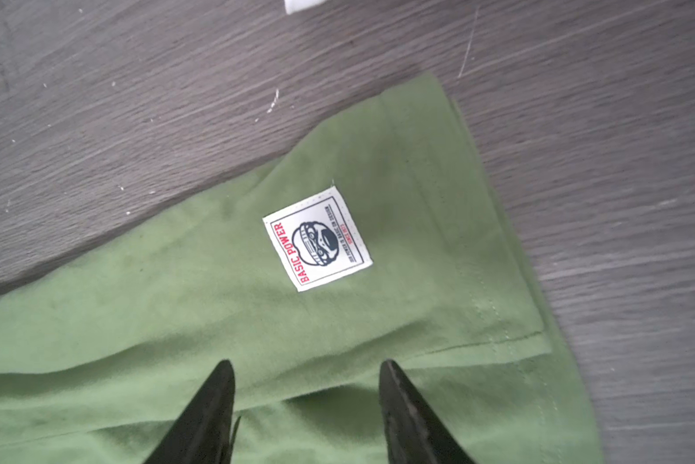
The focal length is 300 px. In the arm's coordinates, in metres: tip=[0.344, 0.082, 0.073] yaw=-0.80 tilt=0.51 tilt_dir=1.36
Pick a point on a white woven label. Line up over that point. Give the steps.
White woven label: at (317, 240)
Where the gripper would land: (344, 303)
Gap right in the picture ≈ -0.013 m
Gap up in the picture ≈ 0.030 m
Picture right, in the arm's axes = (cos(yaw), sin(yaw)) = (cos(-0.80), sin(-0.80)) = (0.697, -0.717)
Picture up, in the arm's axes = (-sin(yaw), cos(yaw)) = (0.717, 0.697)
Move = gap right · picture right + gap up · picture up = -0.013 · (0.697, -0.717) + 0.030 · (0.717, 0.697) = (0.012, 0.030) m
Goal = tip + move = (0.344, 0.082) + (0.012, 0.030) = (0.356, 0.112) m
Distance to move = √(0.012² + 0.030²) = 0.032 m
Lined up already (within 0.02 m)? 0.032 ≥ 0.02, so no
